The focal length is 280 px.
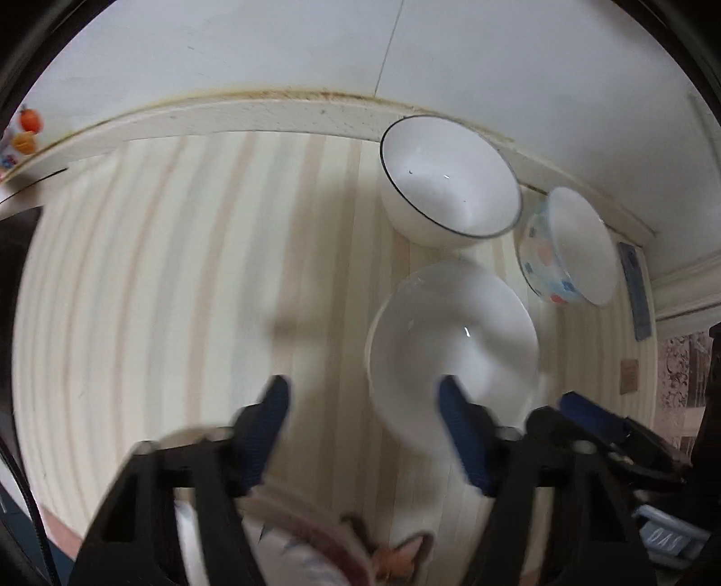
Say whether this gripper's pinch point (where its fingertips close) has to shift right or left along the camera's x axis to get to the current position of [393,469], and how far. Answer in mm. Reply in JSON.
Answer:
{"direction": "right", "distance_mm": 25}

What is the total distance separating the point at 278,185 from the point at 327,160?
0.045 m

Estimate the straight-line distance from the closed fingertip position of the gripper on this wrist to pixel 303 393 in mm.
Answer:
57

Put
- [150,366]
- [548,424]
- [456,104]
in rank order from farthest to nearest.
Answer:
[456,104] → [150,366] → [548,424]

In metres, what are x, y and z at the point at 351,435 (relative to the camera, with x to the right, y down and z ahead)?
(-0.004, 0.085, 0.171)

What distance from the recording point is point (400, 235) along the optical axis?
19.9 cm

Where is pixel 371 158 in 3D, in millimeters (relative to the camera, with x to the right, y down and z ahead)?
(11, -122, 207)

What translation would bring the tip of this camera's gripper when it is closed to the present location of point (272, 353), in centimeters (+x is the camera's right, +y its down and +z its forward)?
(-5.4, -0.5, 4.1)

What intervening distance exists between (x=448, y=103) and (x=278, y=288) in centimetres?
20.9

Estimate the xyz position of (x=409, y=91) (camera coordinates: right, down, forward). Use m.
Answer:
(0.043, -0.179, 0.178)

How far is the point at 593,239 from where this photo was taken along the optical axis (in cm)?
18.2

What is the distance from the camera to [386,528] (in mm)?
160

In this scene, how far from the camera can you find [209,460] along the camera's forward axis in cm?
6.5

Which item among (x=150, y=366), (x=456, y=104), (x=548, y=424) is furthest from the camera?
(x=456, y=104)

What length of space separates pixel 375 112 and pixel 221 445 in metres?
0.250

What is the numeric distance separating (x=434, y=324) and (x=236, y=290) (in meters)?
0.138

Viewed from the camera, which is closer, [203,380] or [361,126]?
[203,380]

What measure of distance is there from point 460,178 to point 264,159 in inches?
6.53

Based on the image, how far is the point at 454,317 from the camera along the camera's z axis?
0.194 m

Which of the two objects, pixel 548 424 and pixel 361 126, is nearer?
pixel 548 424

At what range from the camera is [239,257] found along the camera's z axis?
0.178m

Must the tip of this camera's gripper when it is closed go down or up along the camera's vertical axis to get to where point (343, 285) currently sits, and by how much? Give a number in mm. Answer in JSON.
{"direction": "up", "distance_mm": 49}

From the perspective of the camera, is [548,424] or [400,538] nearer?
[548,424]

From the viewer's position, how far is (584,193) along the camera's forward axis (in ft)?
0.767

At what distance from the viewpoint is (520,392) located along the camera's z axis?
180mm

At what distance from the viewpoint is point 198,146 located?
0.187 meters

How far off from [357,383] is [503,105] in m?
0.258
